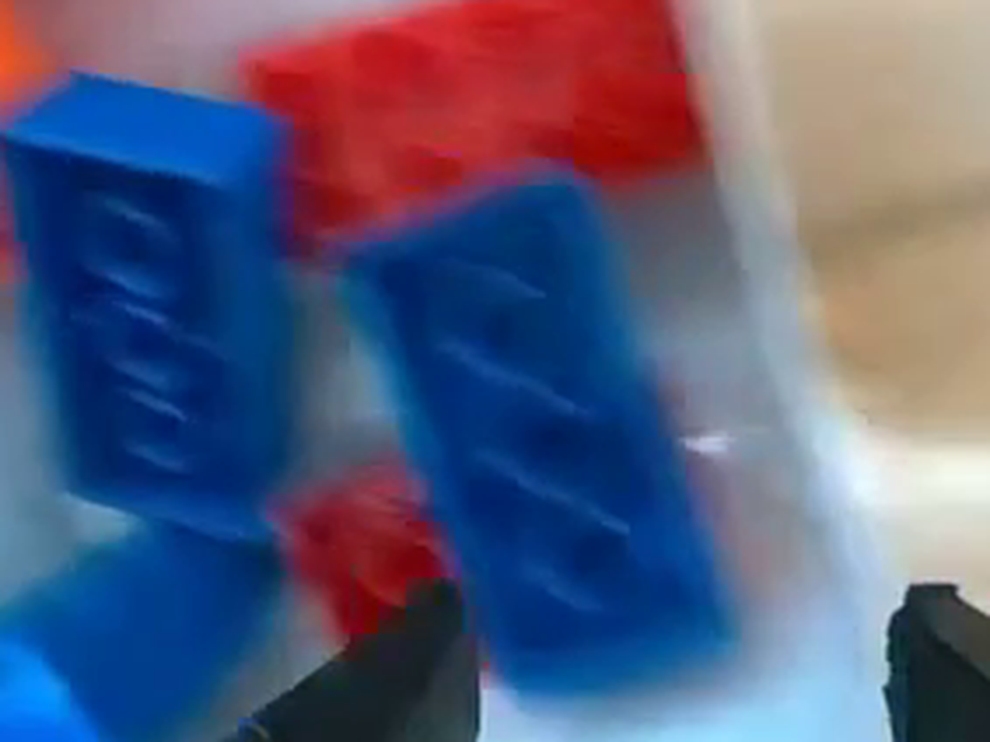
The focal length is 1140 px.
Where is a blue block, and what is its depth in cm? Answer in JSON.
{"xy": [134, 162], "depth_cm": 14.4}
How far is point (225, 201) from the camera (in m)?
0.147
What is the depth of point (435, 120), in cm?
16.2
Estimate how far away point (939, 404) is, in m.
0.190
